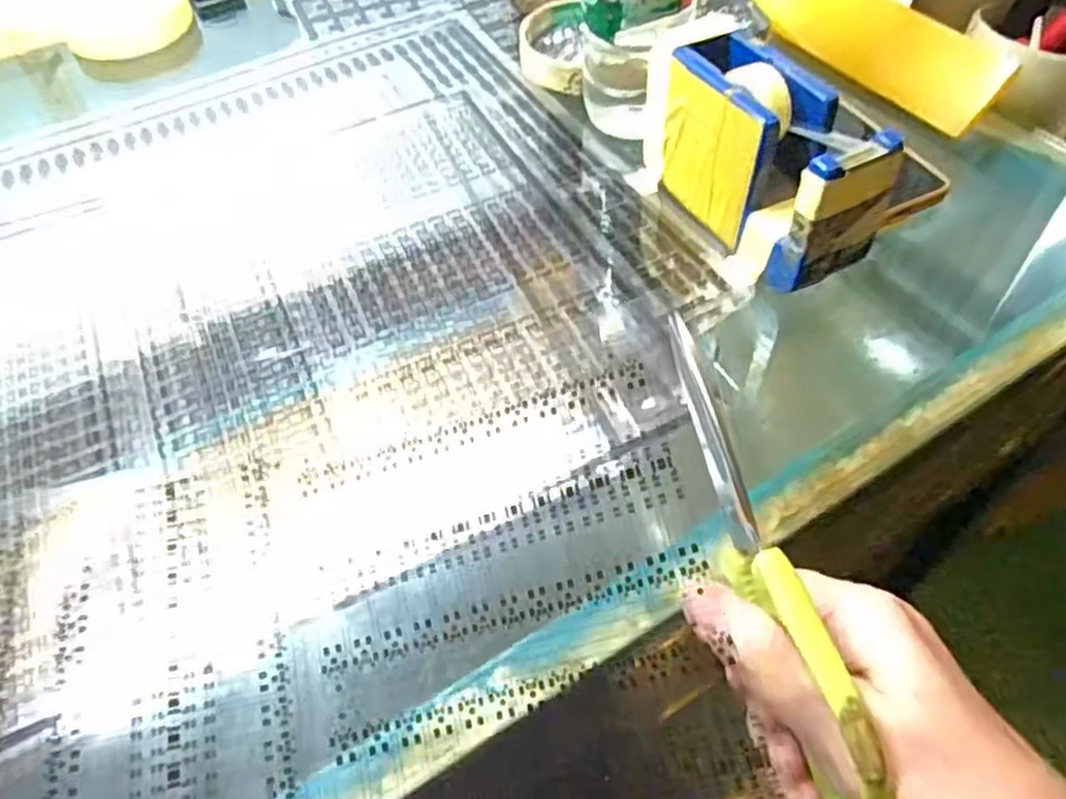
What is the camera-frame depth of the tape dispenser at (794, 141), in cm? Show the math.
Edge pixels: (775, 50), (775, 291)
True size across the view ≈ 12.1 cm
Size in the image = 291 - 50 = 241 px
Focal length ≈ 760 px
Distance from the camera = focal length · true size / size in the image = 760 · 12.1 / 241 = 38.2 cm
